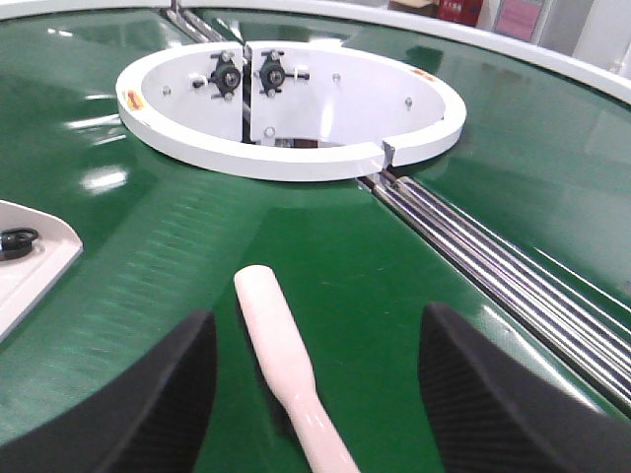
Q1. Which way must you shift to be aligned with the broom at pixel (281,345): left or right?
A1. left

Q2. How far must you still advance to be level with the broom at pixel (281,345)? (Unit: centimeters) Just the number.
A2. 22.3

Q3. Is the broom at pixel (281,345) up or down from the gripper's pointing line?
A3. down

